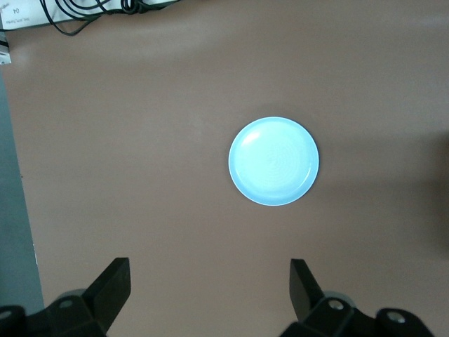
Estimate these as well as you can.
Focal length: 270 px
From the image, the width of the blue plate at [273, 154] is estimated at nineteen centimetres.
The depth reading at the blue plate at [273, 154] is fifty-eight centimetres.
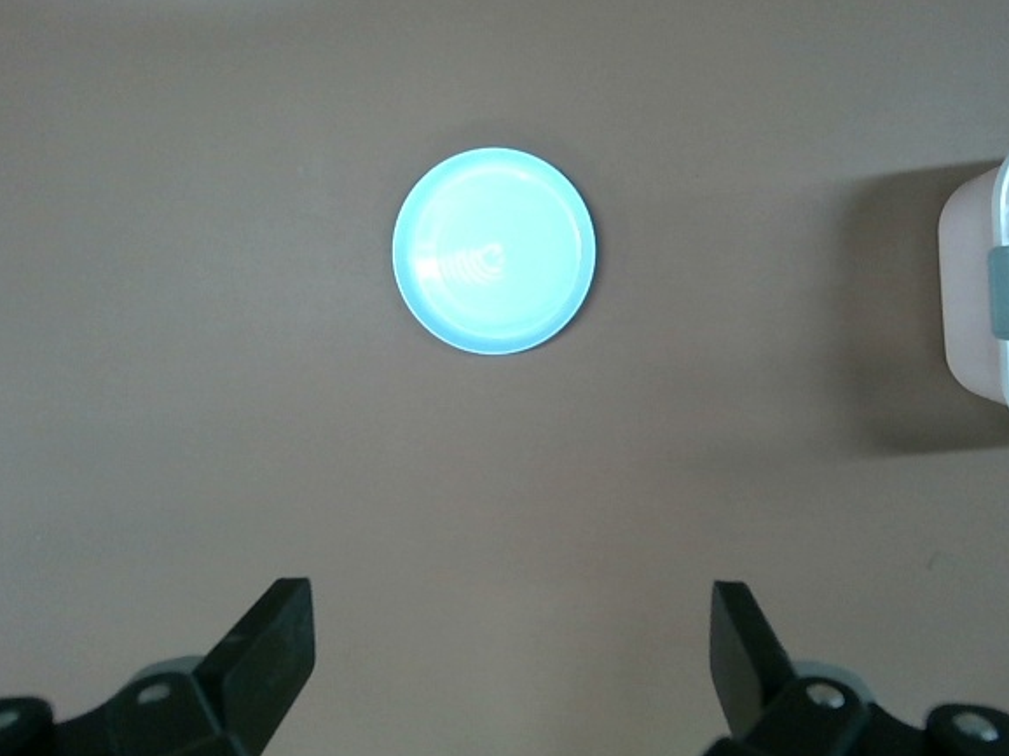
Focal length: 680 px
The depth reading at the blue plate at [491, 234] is sixty-two centimetres.
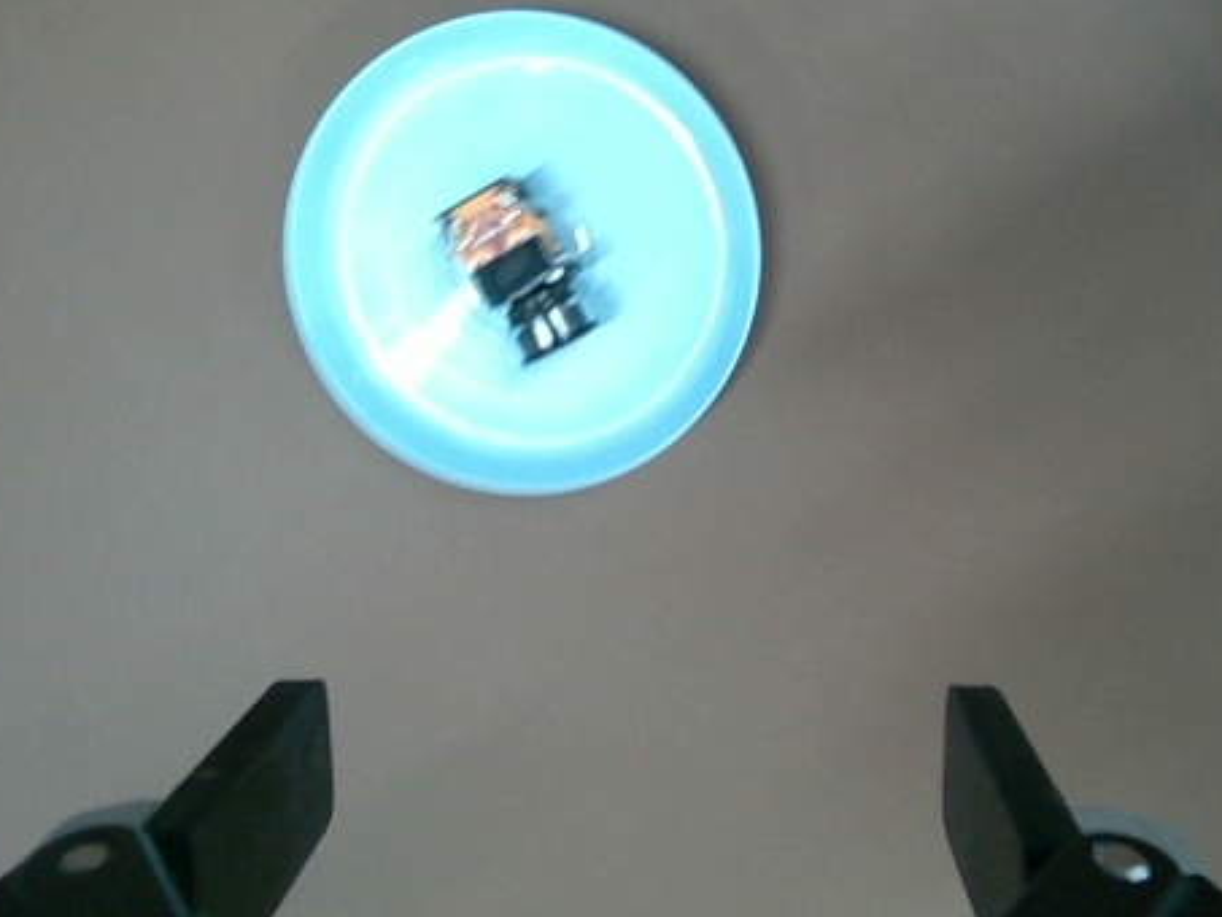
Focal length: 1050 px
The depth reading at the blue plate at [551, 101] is forty-one centimetres.
